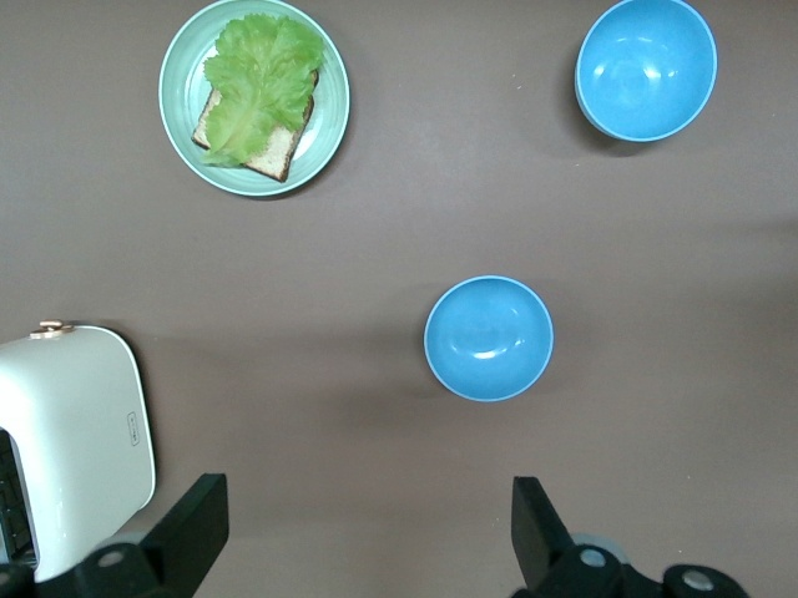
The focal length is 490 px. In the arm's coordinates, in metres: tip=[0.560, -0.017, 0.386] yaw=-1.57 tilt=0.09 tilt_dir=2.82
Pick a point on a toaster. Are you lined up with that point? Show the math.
Toaster: at (76, 442)
Going straight down, the gripper lands at: (403, 299)
Gap right in the picture ~ -0.300 m
Gap up in the picture ~ -0.109 m
Picture right, in the arm's axes = (cos(yaw), sin(yaw)) = (cos(-1.57), sin(-1.57)) = (0.001, -1.000)
Picture up, in the arm's axes = (-sin(yaw), cos(yaw)) = (1.000, 0.001)
Move = gap right * picture right + gap up * picture up = -0.300 * (0.001, -1.000) + (-0.109) * (1.000, 0.001) = (-0.109, 0.300) m
Target = tip + move = (0.560, -0.017) + (-0.109, 0.300) = (0.451, 0.283) m
Length of the move = sqrt((-0.109)**2 + 0.300**2) = 0.319 m
Lined up (within 0.02 m)? 0.319 >= 0.02, so no
